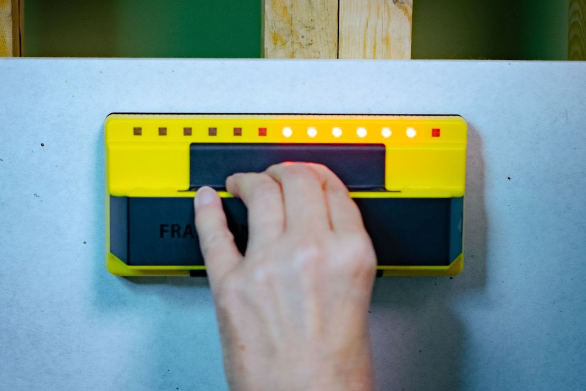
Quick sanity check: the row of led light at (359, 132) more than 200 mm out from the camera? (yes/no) Yes.
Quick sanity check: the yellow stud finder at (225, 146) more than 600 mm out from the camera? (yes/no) No.
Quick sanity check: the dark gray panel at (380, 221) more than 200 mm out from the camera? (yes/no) Yes.
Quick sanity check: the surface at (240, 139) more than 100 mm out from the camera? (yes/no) Yes.
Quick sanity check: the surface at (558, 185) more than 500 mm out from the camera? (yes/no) No.
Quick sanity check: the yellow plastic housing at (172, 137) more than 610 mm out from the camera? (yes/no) No.
